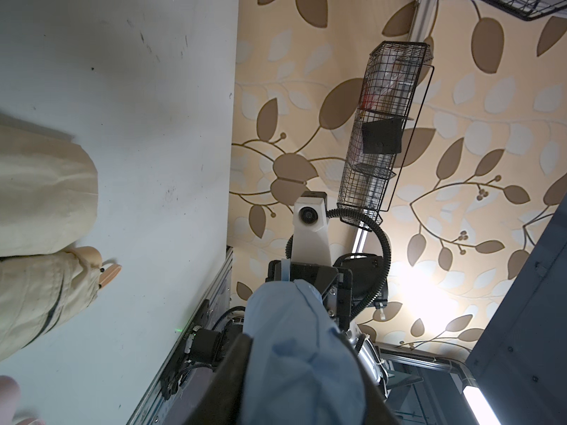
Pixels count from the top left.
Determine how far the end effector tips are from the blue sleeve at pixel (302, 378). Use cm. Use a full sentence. The gap between the jaw tips and the blue sleeve at pixel (302, 378) is about 2.5 centimetres.
